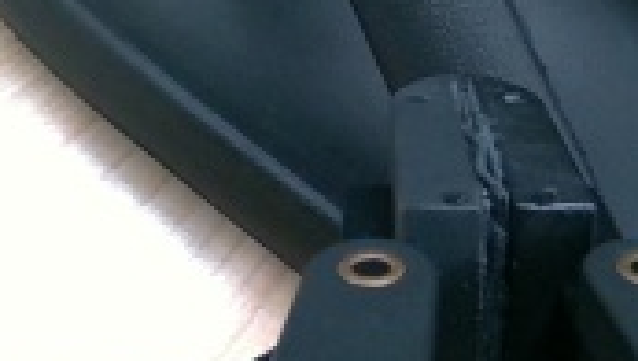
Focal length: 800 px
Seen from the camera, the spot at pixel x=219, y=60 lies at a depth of 15 centimetres.
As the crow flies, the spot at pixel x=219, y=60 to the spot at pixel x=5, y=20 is 4 centimetres.
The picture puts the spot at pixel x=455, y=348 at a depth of 8 centimetres.
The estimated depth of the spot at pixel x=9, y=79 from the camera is 16 centimetres.
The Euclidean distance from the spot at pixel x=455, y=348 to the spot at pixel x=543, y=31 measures 11 centimetres.
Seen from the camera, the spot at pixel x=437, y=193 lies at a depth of 8 centimetres.
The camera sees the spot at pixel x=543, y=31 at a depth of 17 centimetres.
